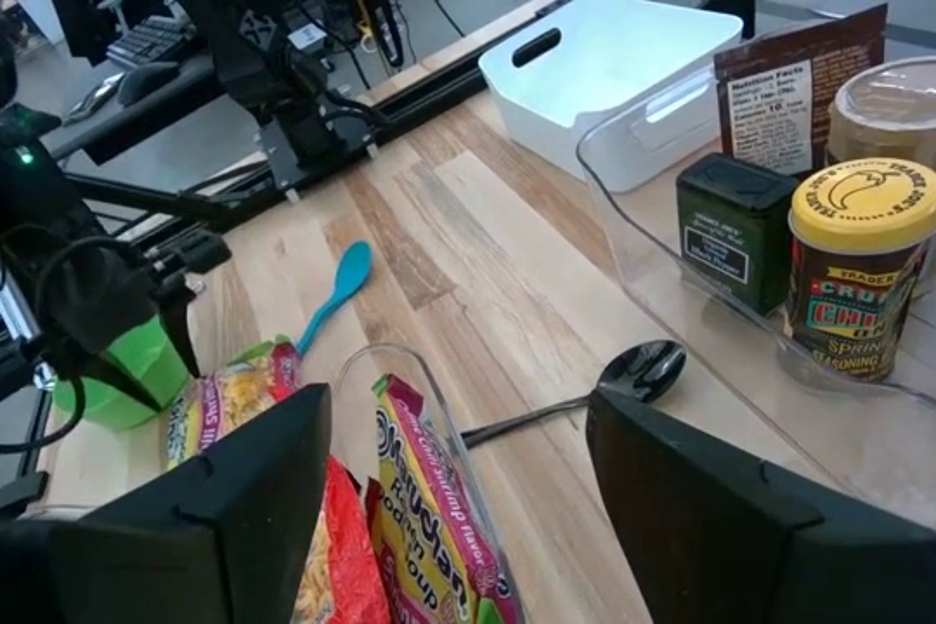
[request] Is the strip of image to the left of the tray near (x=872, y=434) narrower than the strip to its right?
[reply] no
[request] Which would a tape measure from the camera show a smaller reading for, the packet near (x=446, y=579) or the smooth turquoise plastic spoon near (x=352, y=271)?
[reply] the packet
